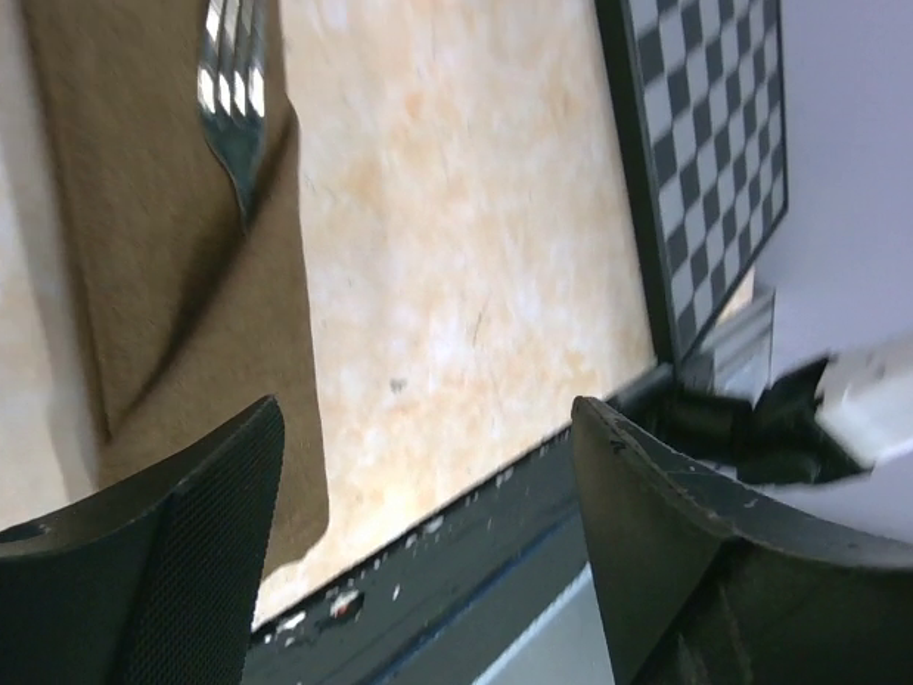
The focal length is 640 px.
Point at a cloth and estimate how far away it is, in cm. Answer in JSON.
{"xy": [193, 290], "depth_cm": 20.7}
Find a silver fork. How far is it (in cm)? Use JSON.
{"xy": [232, 49], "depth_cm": 20.9}
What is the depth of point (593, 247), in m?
0.44
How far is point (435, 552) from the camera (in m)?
0.35
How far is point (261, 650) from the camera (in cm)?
27.1
